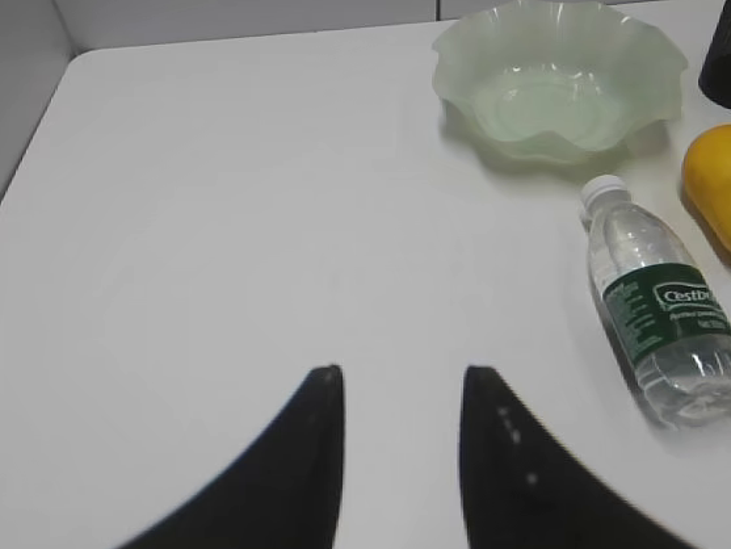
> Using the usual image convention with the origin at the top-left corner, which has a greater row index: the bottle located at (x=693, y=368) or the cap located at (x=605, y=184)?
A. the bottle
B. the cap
A. the bottle
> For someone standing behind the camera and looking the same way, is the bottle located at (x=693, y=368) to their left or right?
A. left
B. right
B. right
